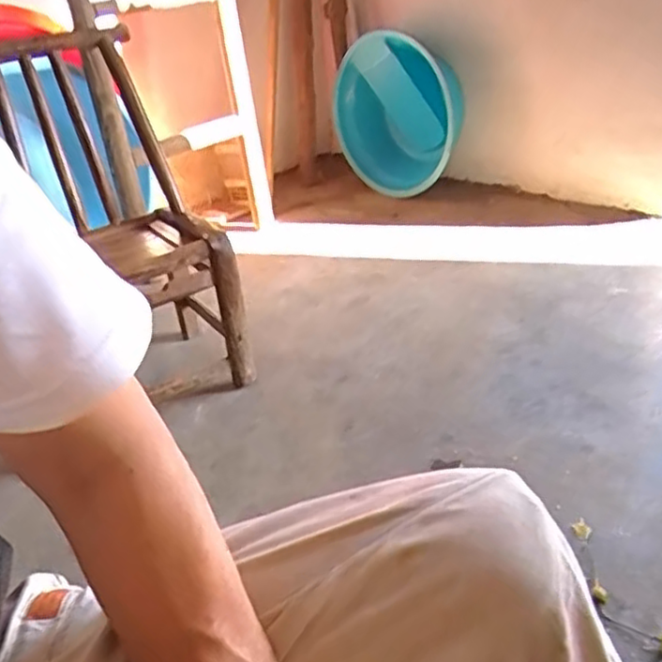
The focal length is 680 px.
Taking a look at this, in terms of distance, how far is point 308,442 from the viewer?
1.14m

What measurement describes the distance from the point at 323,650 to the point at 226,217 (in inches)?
64.55

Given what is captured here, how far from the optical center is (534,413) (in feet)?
3.70

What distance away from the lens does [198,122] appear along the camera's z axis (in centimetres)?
172.0

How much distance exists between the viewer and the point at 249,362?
1.24 metres

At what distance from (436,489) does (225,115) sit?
1.46 meters

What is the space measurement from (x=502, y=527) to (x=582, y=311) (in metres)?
1.09

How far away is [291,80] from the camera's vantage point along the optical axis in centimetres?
194.3

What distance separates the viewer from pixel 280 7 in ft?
6.09

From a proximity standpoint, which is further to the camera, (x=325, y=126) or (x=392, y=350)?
(x=325, y=126)

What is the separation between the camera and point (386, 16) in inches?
67.19

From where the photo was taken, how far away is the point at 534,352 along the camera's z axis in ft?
4.08

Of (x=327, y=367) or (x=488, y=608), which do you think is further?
(x=327, y=367)

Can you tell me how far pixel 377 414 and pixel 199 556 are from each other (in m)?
0.81

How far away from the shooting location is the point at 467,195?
1701 millimetres

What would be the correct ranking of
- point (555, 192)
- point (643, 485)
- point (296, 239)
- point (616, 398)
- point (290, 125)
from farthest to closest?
point (290, 125), point (296, 239), point (555, 192), point (616, 398), point (643, 485)

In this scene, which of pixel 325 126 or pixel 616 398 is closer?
pixel 616 398

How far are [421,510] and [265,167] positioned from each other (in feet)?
4.99

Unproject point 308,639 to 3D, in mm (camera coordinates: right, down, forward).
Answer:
(-12, 163, 359)

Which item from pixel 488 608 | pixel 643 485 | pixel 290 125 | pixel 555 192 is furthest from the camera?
pixel 290 125

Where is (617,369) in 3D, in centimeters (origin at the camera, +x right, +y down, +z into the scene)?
(51.6, 7.0, 122.3)

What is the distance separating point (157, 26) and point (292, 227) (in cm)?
58.5

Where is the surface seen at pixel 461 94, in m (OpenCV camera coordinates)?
(0.317, -0.573, 1.645)
